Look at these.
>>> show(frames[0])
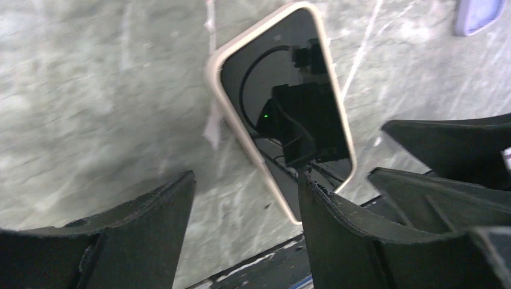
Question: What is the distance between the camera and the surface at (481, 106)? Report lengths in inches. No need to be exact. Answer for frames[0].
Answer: The surface at (481, 106) sits about 15 inches away.

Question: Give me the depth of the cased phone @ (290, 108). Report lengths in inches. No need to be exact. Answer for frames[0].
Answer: 6 inches.

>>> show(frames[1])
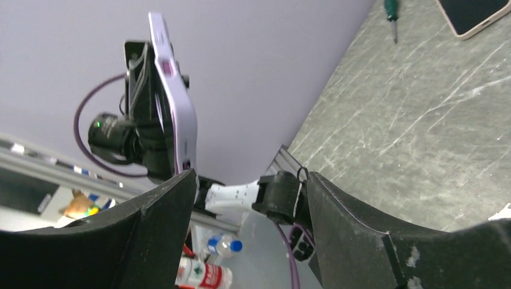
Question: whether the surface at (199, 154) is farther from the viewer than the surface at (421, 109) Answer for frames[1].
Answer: Yes.

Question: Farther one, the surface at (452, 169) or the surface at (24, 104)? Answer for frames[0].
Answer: The surface at (452, 169) sits farther back.

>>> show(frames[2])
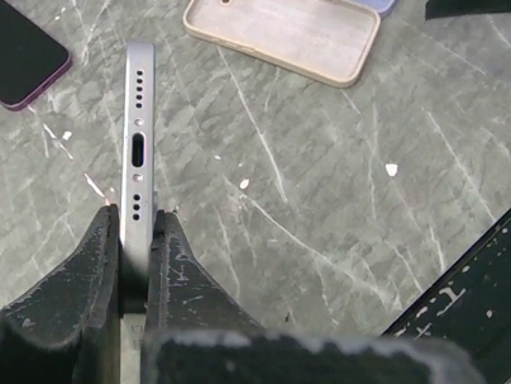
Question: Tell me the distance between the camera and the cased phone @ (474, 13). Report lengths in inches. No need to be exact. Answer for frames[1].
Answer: Depth: 16 inches.

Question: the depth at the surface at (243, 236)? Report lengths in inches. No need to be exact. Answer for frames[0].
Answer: Around 8 inches.

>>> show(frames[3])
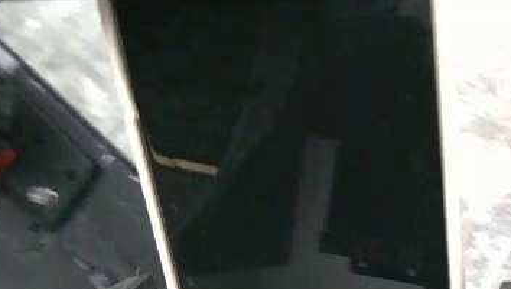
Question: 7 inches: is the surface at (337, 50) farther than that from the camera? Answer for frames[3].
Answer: No.

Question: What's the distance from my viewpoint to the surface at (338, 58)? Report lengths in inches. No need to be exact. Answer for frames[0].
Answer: Roughly 7 inches.

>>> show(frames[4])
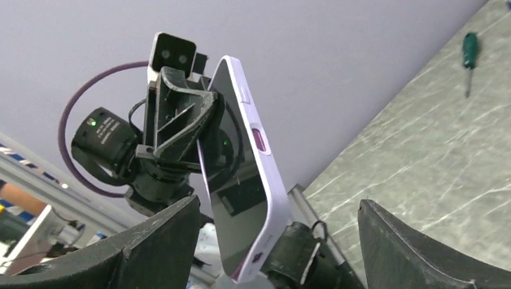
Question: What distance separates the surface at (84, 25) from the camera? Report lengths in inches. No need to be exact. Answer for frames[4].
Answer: Somewhere near 26 inches.

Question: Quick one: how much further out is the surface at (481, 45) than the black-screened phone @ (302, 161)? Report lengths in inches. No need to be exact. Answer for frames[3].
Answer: Depth difference is 7 inches.

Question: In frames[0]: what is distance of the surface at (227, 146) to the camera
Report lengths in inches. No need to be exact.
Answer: About 6 inches.

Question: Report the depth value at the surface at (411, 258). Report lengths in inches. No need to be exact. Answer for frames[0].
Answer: About 2 inches.

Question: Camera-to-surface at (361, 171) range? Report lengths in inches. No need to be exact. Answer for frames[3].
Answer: The surface at (361, 171) sits about 5 inches away.

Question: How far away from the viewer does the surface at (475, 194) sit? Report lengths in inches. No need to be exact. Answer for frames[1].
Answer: It's 13 inches away.

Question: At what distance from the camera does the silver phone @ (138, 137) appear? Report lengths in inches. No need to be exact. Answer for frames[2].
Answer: The depth is 5 inches.

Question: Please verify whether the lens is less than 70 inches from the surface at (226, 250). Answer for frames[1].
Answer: Yes.

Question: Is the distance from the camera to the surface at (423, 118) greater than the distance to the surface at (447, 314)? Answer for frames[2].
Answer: Yes.

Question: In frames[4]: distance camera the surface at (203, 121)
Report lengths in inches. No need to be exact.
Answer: Depth: 11 inches.

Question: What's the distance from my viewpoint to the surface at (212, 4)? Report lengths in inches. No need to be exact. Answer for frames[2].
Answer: The surface at (212, 4) sits about 18 inches away.

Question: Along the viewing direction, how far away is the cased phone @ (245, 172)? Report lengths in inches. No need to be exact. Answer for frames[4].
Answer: The depth is 8 inches.

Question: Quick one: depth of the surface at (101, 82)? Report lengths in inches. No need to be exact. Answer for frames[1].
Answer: 25 inches.

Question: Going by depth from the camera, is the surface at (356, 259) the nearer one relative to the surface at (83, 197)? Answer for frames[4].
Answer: Yes.

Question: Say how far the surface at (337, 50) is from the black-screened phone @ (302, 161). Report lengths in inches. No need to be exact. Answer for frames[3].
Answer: Looks like 1 inch.

